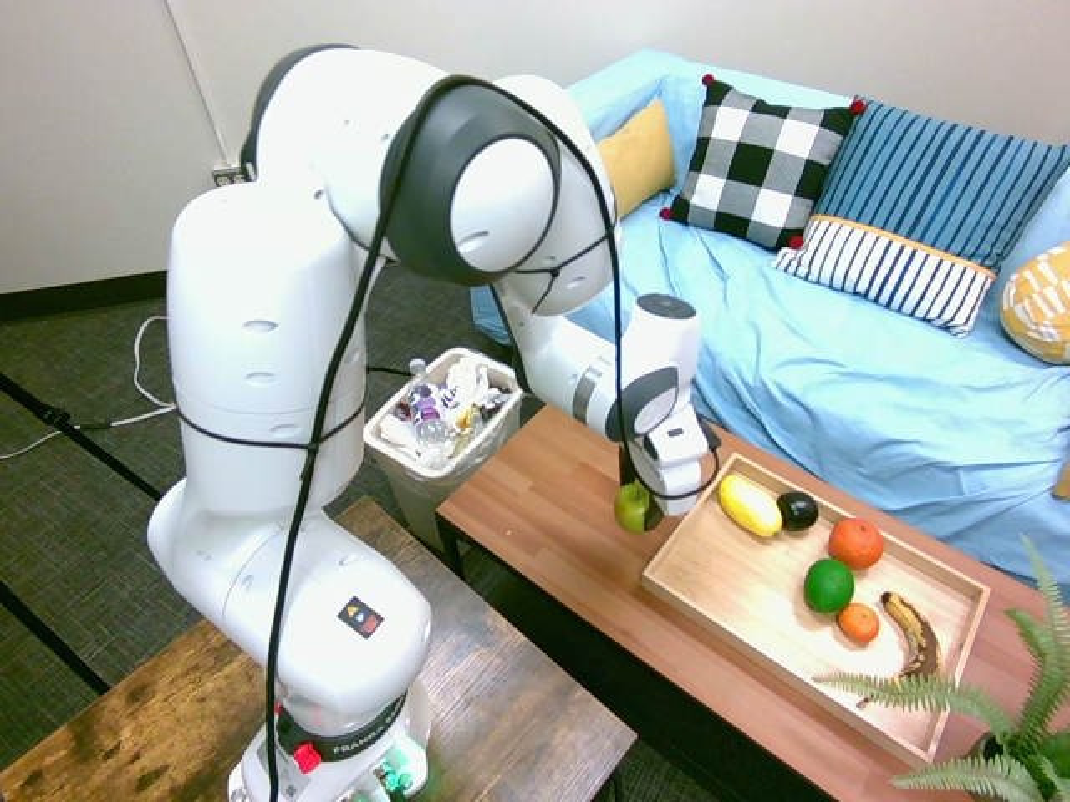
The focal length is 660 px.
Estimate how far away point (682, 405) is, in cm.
80.2
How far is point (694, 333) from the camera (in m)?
0.746
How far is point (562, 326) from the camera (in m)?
0.753
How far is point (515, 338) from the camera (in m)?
0.716
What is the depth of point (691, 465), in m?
0.803
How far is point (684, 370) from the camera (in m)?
0.762
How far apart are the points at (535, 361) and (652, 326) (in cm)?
13.5
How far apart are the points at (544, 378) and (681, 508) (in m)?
0.247
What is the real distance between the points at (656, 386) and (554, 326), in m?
0.129
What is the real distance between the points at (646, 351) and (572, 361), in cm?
8.1
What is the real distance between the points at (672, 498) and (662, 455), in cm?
6.4
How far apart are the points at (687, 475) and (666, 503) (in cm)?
4.8
